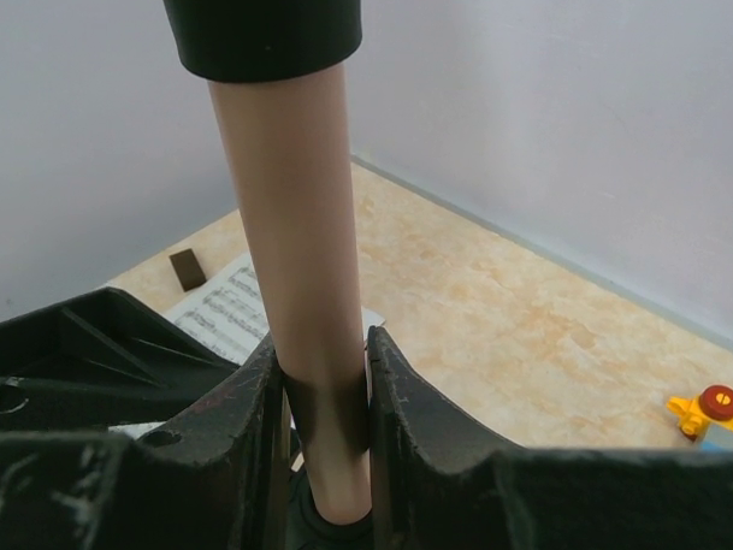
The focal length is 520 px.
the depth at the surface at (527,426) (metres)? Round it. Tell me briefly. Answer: Roughly 0.48 m from the viewpoint.
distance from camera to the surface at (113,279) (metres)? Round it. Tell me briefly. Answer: Somewhere near 0.64 m.
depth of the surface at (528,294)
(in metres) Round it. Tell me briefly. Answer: It's roughly 0.60 m from the lens.
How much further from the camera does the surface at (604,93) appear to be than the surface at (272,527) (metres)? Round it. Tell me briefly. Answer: About 0.43 m.
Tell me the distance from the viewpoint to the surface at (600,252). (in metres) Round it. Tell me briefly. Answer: 0.63 m.
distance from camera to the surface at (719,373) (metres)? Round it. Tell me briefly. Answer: Around 0.51 m.
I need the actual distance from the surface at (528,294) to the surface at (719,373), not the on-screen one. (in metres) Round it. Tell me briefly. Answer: Around 0.19 m.
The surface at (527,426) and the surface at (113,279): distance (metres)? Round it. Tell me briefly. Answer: approx 0.51 m
